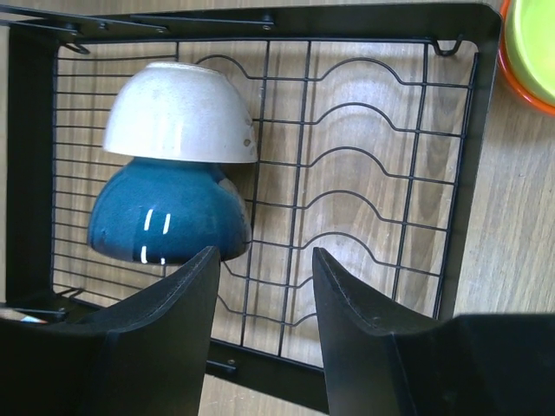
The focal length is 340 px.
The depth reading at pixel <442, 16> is 218 mm.
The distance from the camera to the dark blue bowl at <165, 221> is 219 mm.
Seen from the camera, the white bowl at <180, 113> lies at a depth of 216 mm.
